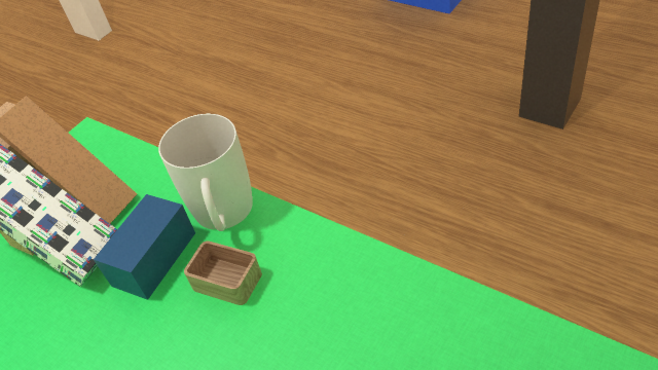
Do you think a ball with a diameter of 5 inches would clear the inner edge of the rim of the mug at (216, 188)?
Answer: No.
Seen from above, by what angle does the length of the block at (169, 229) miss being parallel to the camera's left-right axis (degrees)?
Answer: Approximately 65 deg.
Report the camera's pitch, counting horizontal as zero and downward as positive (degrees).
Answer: Approximately 47 deg.
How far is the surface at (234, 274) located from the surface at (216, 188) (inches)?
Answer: Approximately 4 inches.
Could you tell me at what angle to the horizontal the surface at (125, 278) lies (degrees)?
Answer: Approximately 90 deg.
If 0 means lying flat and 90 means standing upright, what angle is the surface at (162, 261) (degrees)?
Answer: Approximately 90 deg.
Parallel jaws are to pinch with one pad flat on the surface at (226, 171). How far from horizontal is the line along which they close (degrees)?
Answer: Approximately 1 deg.
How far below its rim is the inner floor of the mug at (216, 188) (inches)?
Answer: Approximately 5 inches.
